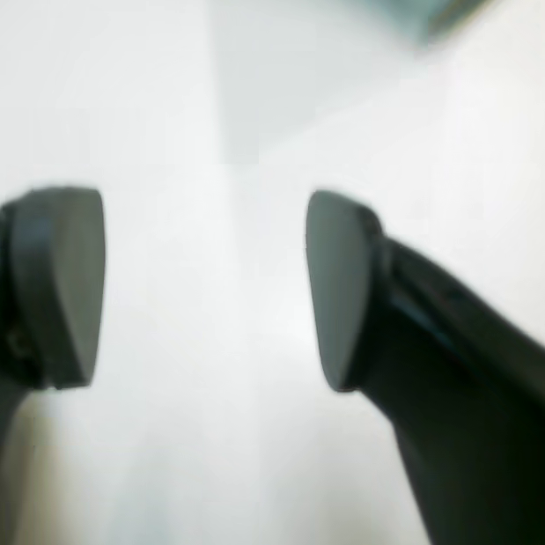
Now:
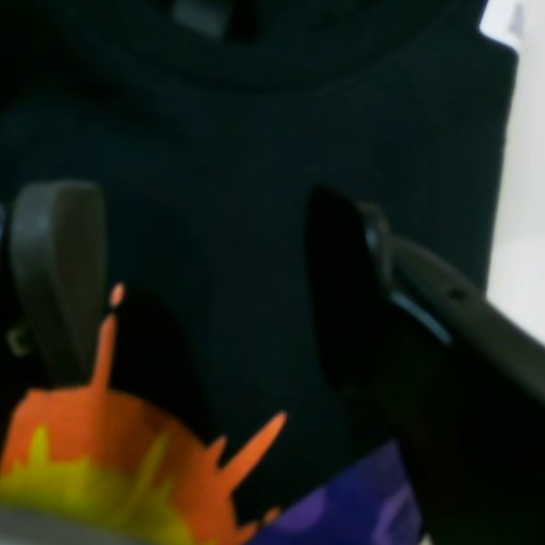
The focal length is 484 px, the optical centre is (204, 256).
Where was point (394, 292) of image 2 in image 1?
on the gripper
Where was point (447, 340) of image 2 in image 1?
on the gripper
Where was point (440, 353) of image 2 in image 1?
on the gripper
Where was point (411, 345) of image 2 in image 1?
on the gripper
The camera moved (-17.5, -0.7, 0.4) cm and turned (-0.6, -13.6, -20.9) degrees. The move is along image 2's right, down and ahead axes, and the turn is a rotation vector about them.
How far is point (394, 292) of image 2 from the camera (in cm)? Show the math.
In image 1: it moves with the camera, so can't triangulate
Estimated depth ≈ 8.1 cm
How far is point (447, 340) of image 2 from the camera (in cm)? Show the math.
In image 1: it moves with the camera, so can't triangulate
Estimated depth ≈ 7.0 cm
